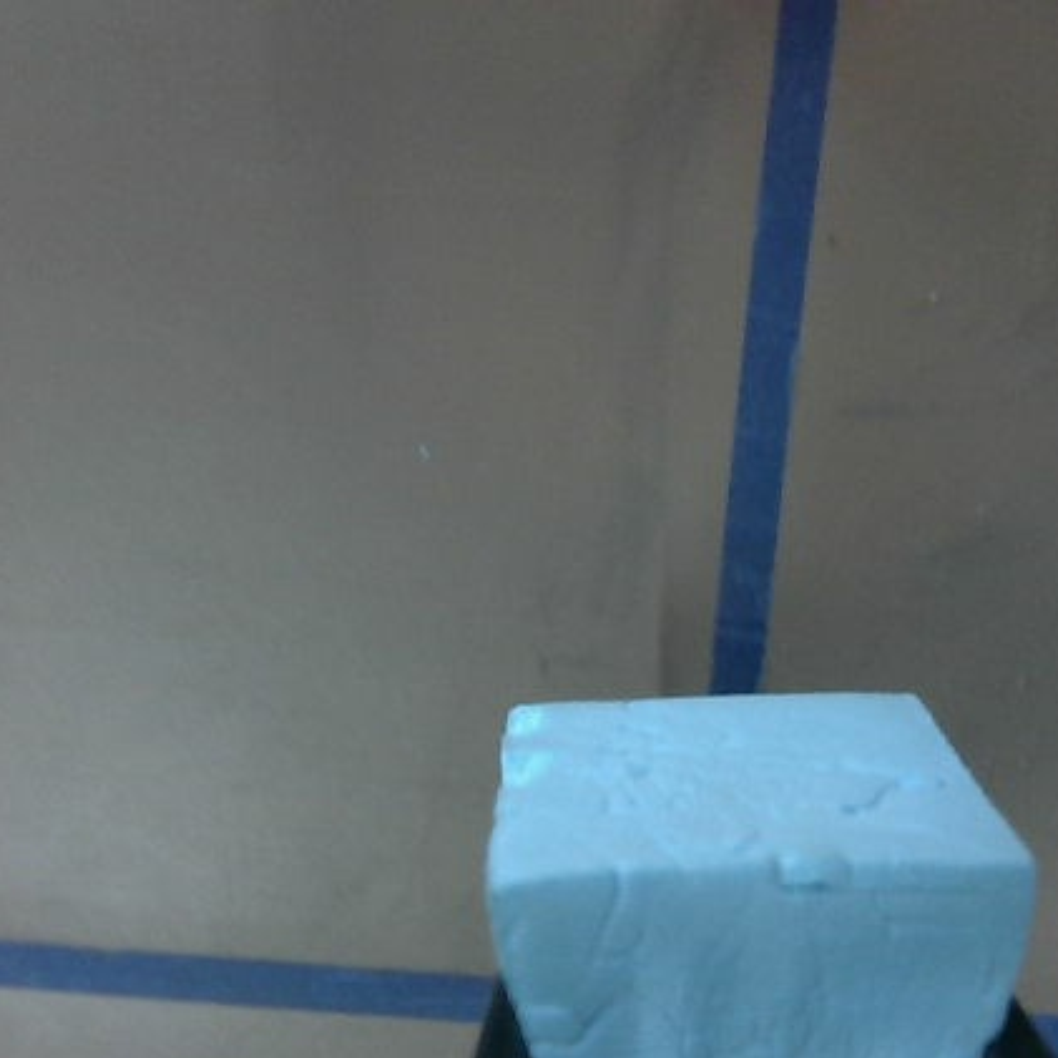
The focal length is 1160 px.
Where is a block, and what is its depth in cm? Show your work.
Position in the image: (762, 898)
Endpoints: (498, 949), (1021, 949)
Size in the image = 1021 − 498 = 523 px
Actual size ≈ 5.7 cm
Distance = focal length × actual size / size in the image = 1160 × 5.7 / 523 = 12.6 cm
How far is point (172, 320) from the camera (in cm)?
21.7
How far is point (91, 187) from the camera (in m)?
0.212
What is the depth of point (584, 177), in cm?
21.4
